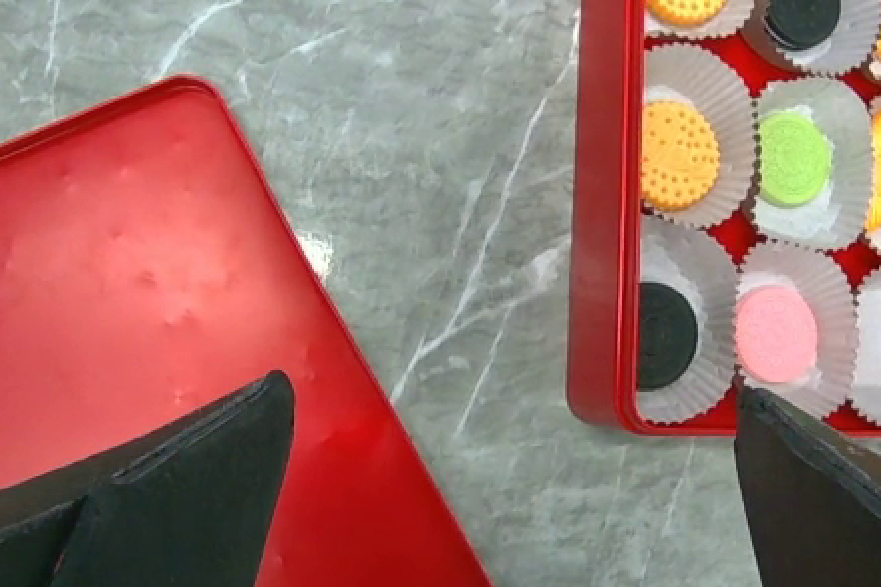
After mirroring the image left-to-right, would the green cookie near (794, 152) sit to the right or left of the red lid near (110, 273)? left
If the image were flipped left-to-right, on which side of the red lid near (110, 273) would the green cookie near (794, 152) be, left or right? left
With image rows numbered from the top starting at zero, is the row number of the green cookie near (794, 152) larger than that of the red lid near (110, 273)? no
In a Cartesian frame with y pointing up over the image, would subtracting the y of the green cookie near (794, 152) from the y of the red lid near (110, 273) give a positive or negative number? negative
